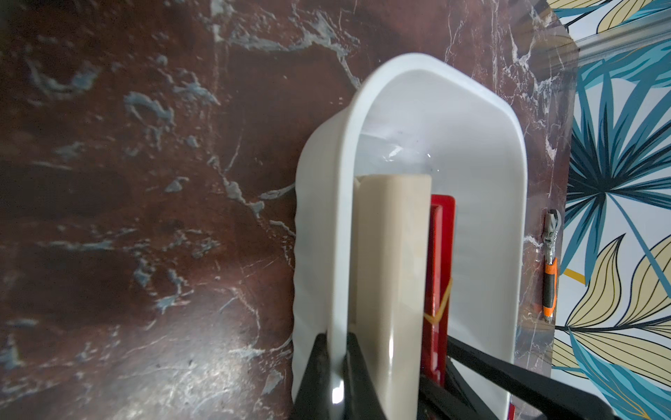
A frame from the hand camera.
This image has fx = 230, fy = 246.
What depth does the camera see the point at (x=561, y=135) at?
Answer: Roughly 433 mm.
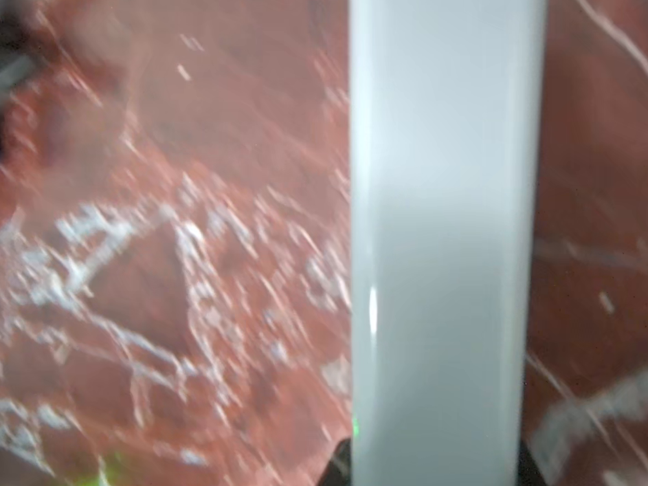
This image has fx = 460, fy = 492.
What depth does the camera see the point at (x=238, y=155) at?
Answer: Roughly 122 mm.
